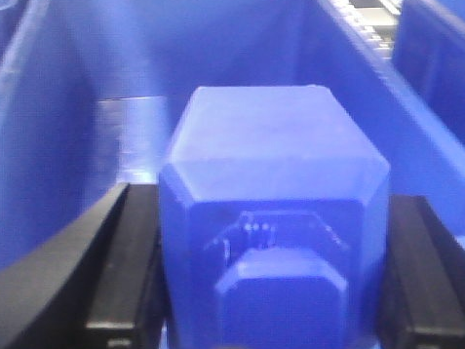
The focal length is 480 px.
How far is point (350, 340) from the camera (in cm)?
9.3
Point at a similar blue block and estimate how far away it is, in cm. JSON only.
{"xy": [275, 182], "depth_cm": 8.3}
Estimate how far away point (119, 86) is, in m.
0.668
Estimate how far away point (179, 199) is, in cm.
8.1
